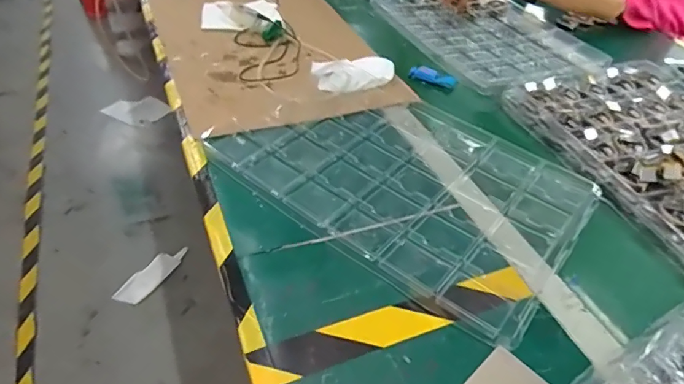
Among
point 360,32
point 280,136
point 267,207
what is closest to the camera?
point 267,207

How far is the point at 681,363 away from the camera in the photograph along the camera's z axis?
420 mm

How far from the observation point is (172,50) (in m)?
0.84

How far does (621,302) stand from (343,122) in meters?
0.42

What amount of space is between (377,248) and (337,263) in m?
0.05

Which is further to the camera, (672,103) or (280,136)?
(672,103)

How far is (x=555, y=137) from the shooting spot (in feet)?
2.36

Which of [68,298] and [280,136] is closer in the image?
[280,136]

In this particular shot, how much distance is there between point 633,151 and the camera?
692 millimetres

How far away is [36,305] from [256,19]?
0.96m

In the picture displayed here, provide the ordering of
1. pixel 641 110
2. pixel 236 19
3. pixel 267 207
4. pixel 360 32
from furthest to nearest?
pixel 360 32
pixel 236 19
pixel 641 110
pixel 267 207

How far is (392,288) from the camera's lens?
1.634ft

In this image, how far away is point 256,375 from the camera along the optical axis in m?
0.41

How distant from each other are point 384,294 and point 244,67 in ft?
1.60

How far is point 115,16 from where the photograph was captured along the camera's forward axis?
6.777 ft

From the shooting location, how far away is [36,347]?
1.17m

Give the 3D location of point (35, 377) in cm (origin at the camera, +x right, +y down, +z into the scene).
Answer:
(-72.4, 44.0, 113.6)

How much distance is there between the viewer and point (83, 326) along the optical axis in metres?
1.22

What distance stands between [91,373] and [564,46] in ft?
4.26

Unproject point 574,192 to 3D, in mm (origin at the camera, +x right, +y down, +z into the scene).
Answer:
(297, 1, 613)

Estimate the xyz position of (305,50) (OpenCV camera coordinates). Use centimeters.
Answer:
(-6.4, -24.7, 83.9)

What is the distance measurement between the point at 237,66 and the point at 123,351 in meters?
0.83

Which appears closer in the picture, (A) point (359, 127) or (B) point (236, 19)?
(A) point (359, 127)
